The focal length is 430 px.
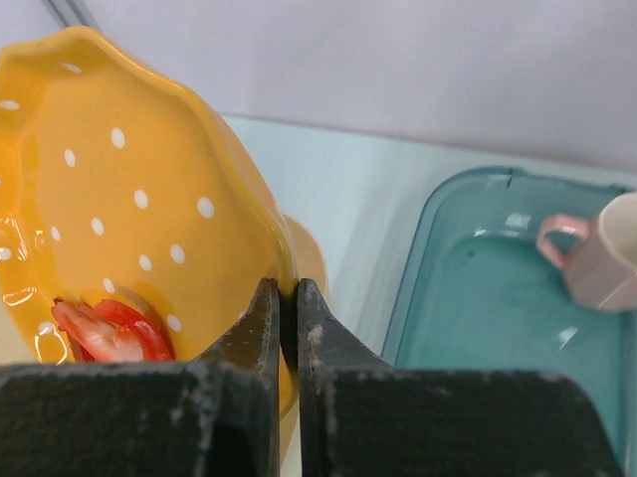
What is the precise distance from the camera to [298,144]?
61.8 centimetres

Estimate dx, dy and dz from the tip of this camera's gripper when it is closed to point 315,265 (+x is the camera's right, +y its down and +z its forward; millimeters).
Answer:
(8, -3, 84)

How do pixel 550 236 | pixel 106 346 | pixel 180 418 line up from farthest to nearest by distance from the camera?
pixel 550 236, pixel 106 346, pixel 180 418

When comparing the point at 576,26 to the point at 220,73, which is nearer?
the point at 576,26

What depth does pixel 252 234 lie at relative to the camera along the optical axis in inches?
5.90

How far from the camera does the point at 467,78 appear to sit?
0.474 metres

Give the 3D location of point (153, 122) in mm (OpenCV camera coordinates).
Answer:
(-64, -45, 161)

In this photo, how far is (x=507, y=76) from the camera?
458mm

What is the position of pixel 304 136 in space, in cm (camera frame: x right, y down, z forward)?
(-2.2, -14.8, 62.3)

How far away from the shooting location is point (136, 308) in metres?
0.196

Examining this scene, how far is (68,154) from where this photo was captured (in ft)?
0.615

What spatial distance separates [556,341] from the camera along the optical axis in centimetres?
44.6

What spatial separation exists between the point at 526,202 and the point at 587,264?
0.093 meters

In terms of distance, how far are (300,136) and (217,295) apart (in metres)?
0.486

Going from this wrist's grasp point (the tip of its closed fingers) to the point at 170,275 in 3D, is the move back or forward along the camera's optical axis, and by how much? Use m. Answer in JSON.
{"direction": "forward", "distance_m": 0.031}

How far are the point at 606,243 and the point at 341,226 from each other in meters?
0.275

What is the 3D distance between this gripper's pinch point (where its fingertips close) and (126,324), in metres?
0.094

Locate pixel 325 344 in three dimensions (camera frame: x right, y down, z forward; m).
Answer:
(0.001, 0.022, 0.089)

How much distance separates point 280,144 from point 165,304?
1.529 ft

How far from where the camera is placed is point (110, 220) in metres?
0.189

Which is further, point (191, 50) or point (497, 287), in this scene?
point (191, 50)

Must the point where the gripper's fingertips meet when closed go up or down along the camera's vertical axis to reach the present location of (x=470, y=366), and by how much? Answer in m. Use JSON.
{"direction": "down", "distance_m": 0.112}

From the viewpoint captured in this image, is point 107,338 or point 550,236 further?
point 550,236

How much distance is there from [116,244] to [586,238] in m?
0.388

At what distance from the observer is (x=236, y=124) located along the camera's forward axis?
25.54 inches

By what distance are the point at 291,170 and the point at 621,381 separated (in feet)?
1.435

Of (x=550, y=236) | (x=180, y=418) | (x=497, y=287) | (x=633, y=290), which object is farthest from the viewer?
(x=497, y=287)
